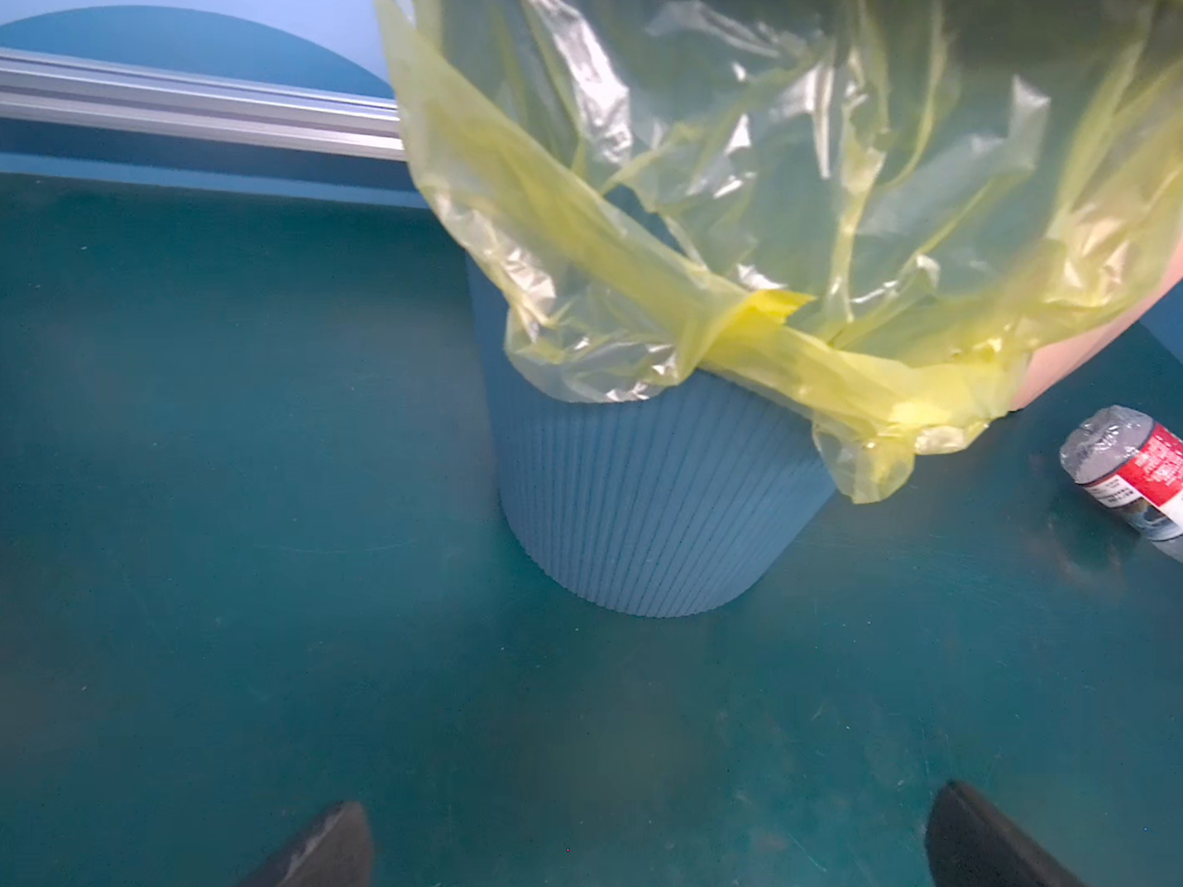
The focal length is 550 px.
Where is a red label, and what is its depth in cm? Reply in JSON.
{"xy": [1166, 464], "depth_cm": 39.4}
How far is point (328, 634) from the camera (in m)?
0.284
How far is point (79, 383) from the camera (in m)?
0.337
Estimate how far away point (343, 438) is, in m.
0.350
